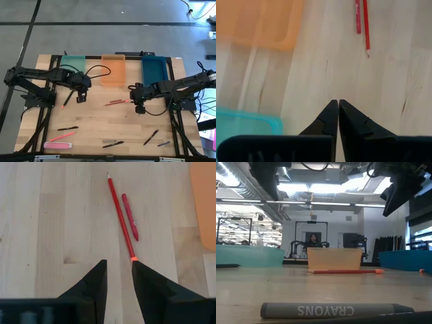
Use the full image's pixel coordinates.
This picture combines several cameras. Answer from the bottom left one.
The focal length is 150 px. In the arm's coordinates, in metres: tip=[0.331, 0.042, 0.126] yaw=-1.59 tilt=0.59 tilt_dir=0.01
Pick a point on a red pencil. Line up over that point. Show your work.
Red pencil: at (120, 218)
Going straight down, the gripper lands at: (114, 272)
Error right in the image: about 0.010 m
Error up in the image: about 0.091 m
Image right, in the arm's axes = (cos(yaw), sin(yaw)) = (cos(-1.59), sin(-1.59)) = (-0.019, -1.000)
Image up, in the arm's axes = (-sin(yaw), cos(yaw)) = (1.000, -0.019)
Move = error right * image right + error up * image up = 0.010 * (-0.019, -1.000) + 0.091 * (1.000, -0.019) = (0.091, -0.012) m
New position = tip + move = (0.331, 0.042) + (0.091, -0.012) = (0.422, 0.030) m
Length of the move = sqrt(0.091^2 + (-0.012)^2) = 0.092 m
Lined up before moving (within 0.02 m)? 0.092 >= 0.02, so no
